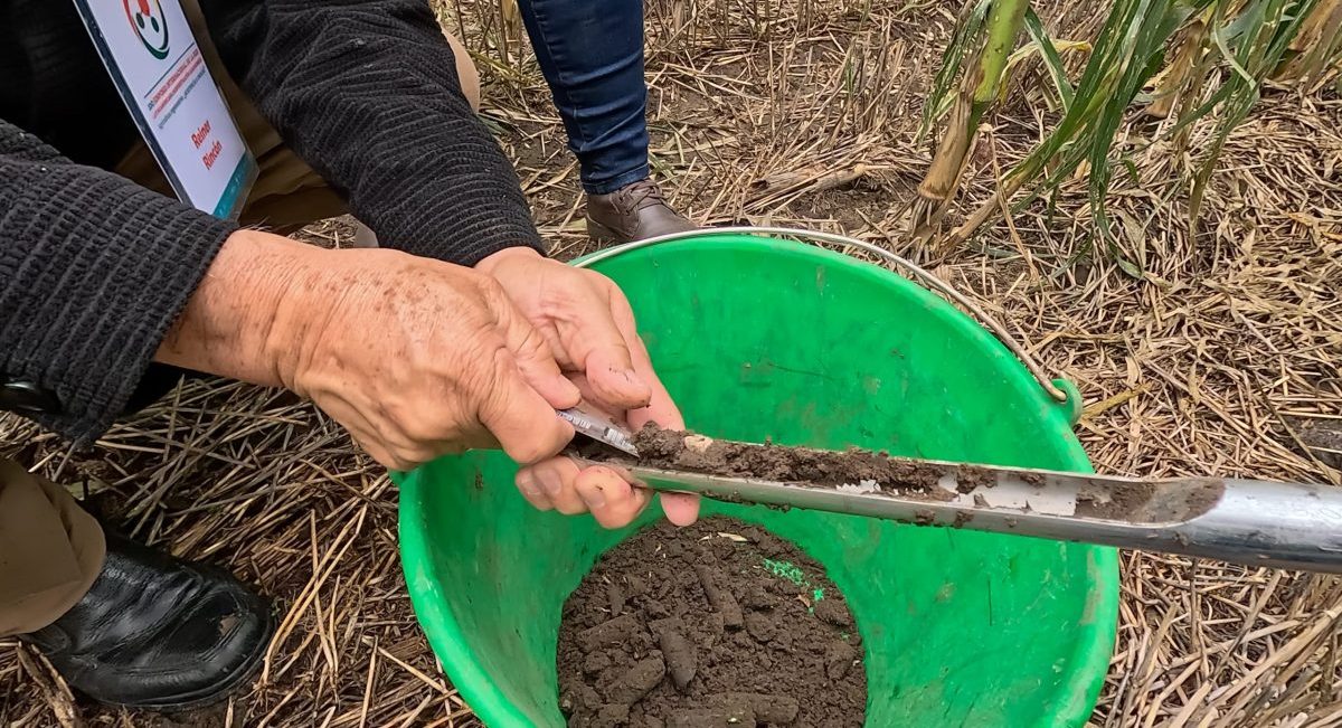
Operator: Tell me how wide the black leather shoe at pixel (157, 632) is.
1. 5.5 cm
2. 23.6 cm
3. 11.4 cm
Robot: 3. 11.4 cm
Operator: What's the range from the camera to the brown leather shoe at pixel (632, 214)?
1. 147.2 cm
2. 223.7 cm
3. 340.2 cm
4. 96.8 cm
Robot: 4. 96.8 cm
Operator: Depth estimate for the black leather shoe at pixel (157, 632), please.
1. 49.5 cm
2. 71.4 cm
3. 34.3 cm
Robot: 2. 71.4 cm
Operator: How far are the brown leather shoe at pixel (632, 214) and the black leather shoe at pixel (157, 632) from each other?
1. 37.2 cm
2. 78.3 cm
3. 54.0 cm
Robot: 3. 54.0 cm
